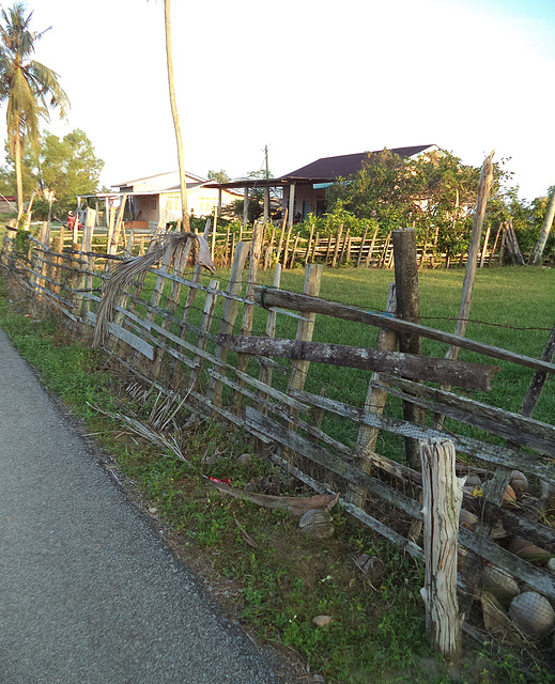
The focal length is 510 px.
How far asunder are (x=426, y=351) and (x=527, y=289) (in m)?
9.01

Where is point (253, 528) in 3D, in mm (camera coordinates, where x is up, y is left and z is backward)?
(-1286, 162, -3494)

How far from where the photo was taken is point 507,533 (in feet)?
9.47

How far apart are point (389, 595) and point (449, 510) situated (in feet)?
2.71

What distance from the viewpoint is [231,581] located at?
3062 mm

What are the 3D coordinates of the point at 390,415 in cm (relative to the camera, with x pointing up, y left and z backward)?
(-72, -112, -500)

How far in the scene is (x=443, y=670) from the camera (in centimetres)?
241

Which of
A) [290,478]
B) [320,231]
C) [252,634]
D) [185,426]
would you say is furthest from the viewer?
[320,231]

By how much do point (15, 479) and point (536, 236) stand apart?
23104 mm

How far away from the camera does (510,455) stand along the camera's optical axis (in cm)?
248

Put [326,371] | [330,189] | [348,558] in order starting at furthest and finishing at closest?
[330,189] > [326,371] > [348,558]

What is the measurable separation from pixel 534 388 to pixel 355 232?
1682cm

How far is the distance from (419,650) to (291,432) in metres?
1.65

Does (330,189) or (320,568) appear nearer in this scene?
(320,568)

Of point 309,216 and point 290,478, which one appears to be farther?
point 309,216

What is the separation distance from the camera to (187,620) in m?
2.76

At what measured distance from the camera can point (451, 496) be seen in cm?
238

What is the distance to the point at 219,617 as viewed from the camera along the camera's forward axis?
9.18 ft

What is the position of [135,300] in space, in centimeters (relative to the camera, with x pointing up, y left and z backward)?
(52, 181, -645)

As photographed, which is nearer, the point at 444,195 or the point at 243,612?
the point at 243,612

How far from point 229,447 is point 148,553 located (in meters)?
1.28

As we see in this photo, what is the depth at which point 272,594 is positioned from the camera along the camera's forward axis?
2.90 meters

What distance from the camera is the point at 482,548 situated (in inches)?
102
